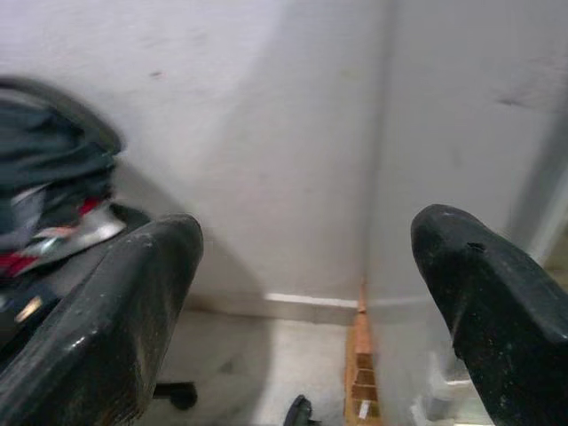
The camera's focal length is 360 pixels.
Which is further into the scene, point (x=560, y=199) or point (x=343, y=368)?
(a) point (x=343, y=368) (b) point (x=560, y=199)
a
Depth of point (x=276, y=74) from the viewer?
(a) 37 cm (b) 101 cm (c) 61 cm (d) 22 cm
c
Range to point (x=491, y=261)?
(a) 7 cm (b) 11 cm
a
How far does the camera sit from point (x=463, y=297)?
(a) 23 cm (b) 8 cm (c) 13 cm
b
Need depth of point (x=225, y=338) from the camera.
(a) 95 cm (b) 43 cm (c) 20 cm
a
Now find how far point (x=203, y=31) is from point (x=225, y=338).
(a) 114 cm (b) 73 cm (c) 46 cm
b
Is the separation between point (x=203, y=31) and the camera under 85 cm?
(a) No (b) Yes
b
